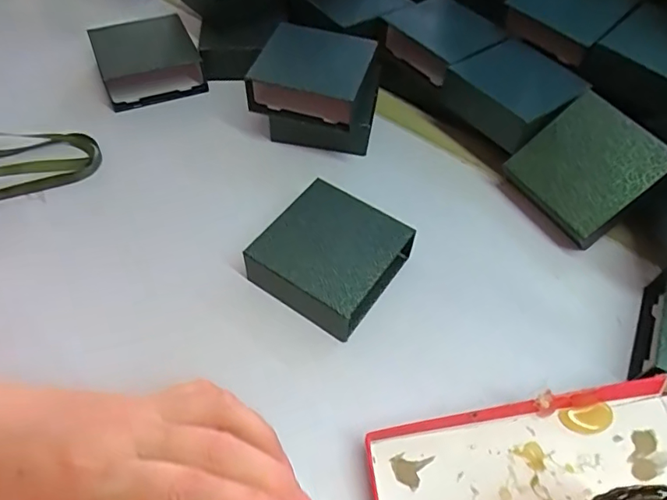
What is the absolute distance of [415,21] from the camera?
511mm

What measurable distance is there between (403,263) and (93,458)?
0.255 m

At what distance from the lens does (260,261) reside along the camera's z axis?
1.112ft

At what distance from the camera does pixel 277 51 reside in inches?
16.63

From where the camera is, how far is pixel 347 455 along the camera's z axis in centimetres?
31.1

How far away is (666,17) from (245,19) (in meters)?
0.404

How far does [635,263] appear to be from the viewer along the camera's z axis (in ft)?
1.326

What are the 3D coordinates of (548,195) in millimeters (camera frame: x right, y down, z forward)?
(172, -44, 398)

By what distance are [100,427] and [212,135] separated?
1.009 feet

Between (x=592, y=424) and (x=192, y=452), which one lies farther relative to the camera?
(x=592, y=424)

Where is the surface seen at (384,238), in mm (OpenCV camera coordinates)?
(36, -8, 352)

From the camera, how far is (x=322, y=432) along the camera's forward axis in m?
0.320

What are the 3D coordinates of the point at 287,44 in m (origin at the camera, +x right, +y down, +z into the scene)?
(-0.039, -0.174, 0.421)

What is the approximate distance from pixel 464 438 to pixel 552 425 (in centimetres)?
5.6

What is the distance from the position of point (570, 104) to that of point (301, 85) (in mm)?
222

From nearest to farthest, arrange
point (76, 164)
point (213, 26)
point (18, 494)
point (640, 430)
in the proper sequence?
point (18, 494) → point (640, 430) → point (76, 164) → point (213, 26)

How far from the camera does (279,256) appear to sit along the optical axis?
1.104 ft

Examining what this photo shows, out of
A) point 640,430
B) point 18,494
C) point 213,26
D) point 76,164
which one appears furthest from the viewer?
point 213,26

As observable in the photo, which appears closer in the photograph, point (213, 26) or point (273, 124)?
point (273, 124)

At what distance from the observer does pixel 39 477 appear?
7.59 inches

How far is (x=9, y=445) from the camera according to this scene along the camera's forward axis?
0.200m

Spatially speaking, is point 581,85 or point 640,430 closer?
point 640,430

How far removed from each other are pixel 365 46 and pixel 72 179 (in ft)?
0.886
